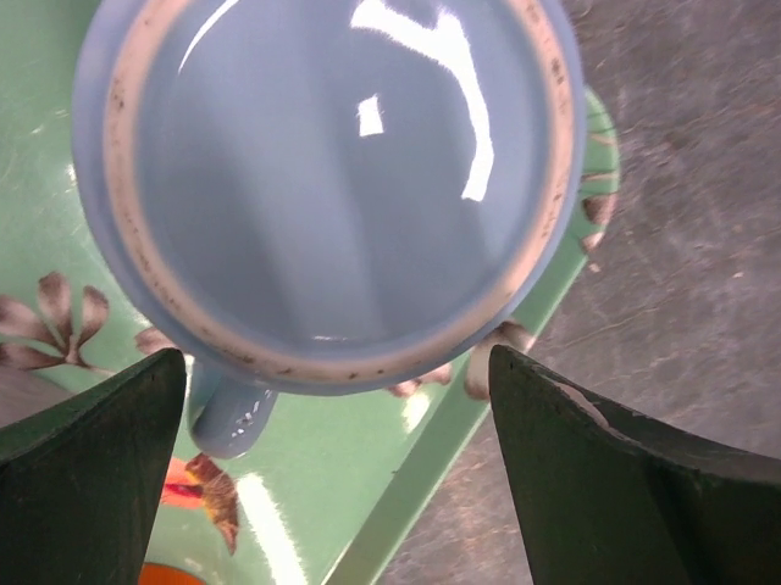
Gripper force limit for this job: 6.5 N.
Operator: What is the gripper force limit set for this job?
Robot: The gripper force limit is 6.5 N.
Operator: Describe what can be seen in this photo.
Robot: A glossy pale blue round piece with a handle, which looks like a mug, fills much of the view above a green patterned tray. Two dark gripper fingers come in from the lower corners, and a dark grey mottled surface shows on the right.
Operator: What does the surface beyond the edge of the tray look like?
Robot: It is a dark grey, mottled surface.
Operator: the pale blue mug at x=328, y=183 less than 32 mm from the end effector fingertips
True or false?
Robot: False.
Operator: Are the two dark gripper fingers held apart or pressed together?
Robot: The two dark gripper fingers are held apart.
